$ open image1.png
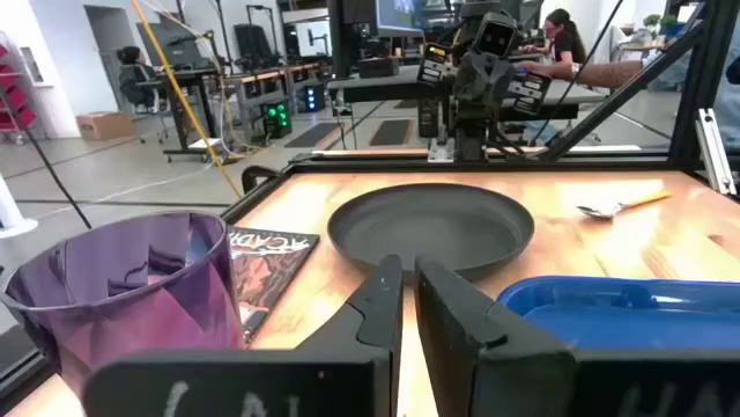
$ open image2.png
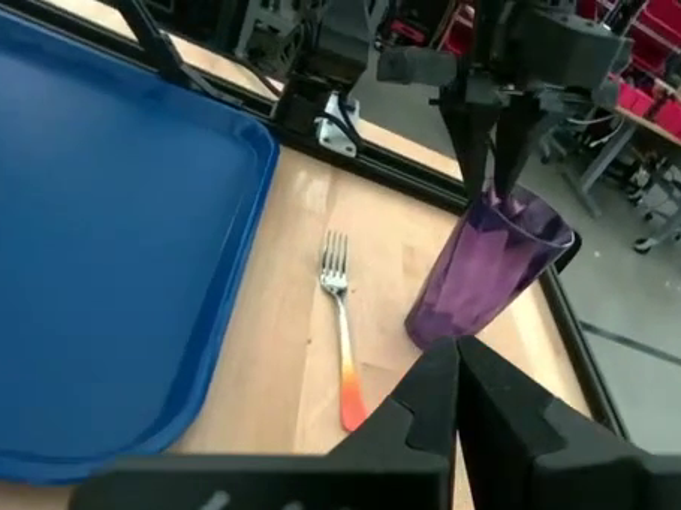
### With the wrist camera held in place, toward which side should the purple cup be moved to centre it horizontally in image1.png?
Right

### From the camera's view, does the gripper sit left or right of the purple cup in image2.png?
Left

